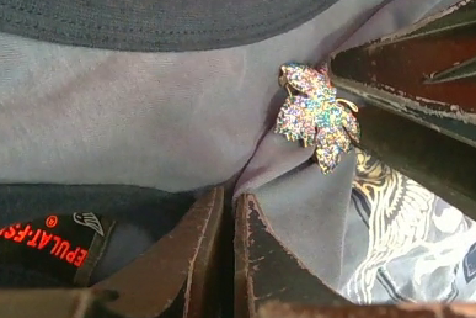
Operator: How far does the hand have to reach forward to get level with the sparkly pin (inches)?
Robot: 1.4
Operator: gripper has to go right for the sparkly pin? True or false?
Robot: true
